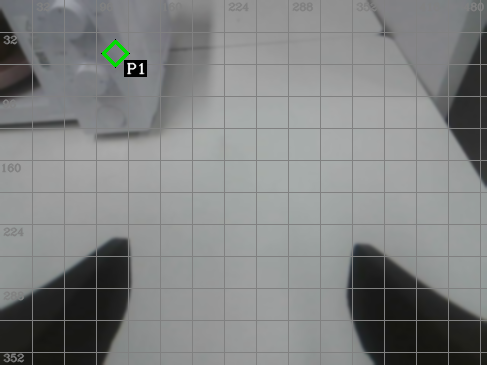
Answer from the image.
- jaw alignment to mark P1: 142 millimetres left; 39 millimetres up
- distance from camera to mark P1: 446 millimetres
